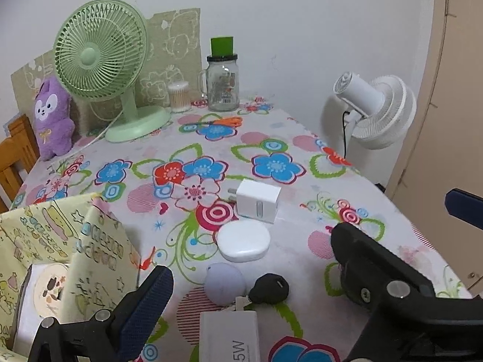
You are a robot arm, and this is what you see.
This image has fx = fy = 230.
**Question:** What's the distance from my viewpoint to the white cube charger?
**Answer:** Approximately 242 millimeters

**Question:** Is the black key fob more than 14 millimeters wide, edge to edge?
**Answer:** Yes

**Question:** Tell me which of the lilac ball and the swab tub is more distant from the lens.
**Answer:** The swab tub

